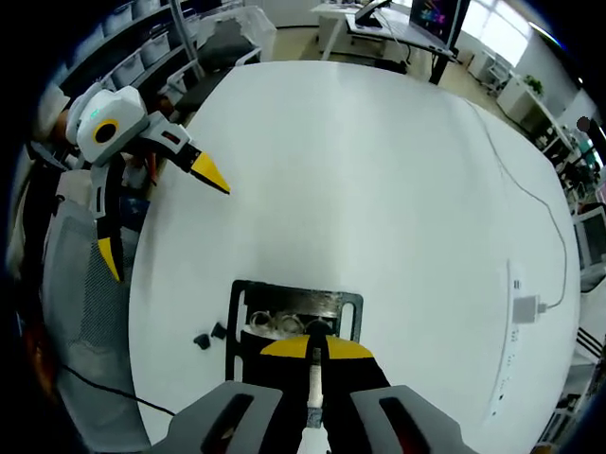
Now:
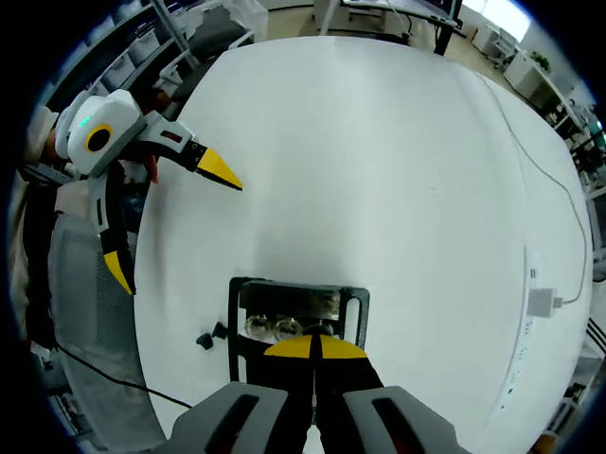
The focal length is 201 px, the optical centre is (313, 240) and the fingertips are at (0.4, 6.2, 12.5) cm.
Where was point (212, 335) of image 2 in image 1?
[211, 334]
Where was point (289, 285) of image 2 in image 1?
[289, 285]
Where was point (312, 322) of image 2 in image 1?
[314, 318]
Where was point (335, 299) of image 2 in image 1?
[334, 298]
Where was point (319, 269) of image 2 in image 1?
[312, 274]
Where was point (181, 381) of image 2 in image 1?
[174, 383]
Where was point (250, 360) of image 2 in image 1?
[246, 361]
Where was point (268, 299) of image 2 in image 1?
[271, 297]
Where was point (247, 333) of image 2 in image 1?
[251, 328]
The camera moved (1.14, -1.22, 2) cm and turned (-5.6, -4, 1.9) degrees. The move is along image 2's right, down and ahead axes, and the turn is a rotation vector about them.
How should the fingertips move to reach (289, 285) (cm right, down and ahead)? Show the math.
Match in image 1: (289, 285)
Lens distortion: small
With the camera's turn undone = (289, 285) rotated by (5.6, 4, -1.9) degrees = (305, 265)
Shift in y = 265 − 285 = -20 px
Pixels from centre = 265 − 240 = 25 px
Depth = (focal length × move down − pixels from centre × move ahead) ÷ shift = (201 × (-1.22) − 25 × 2) ÷ (-20) = (-245.22 − 50) ÷ (-20) = -295.22 ÷ (-20) = 14.8 cm
Right of the camera = (x − centre x) × depth ÷ focal length = (289 − 313) × 14.8 ÷ 201 = -1.8 cm
Down from the camera = (y − centre y) × depth ÷ focal length = (285 − 240) × 14.8 ÷ 201 = 3.3 cm
From the fingertips = (right, down, depth) − fingertips = (-1.8, 3.3, 14.8) − (0.4, 6.2, 12.5) = (-2.2, -2.9, 2.3) cm
Between the fingers? no
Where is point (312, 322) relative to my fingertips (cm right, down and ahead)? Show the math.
Match in image 1: (314, 318)
Lens distortion: small
With the camera's turn undone = (314, 318) rotated by (5.6, 4, -1.9) degrees = (330, 296)
Shift in y = 296 − 322 = -26 px
Pixels from centre = 296 − 240 = 56 px
Depth = (focal length × move down − pixels from centre × move ahead) ÷ shift = (201 × (-1.22) − 56 × 2) ÷ (-26) = (-245.22 − 112) ÷ (-26) = -357.22 ÷ (-26) = 13.7 cm
Right of the camera ≈ -0.1 cm
Down from the camera ≈ 5.9 cm
From the fingertips = (right, down, depth) − fingertips = (-0.1, 5.9, 13.7) − (0.4, 6.2, 12.5) = (-0.5, -0.3, 1.2) cm
Between the fingers? maybe
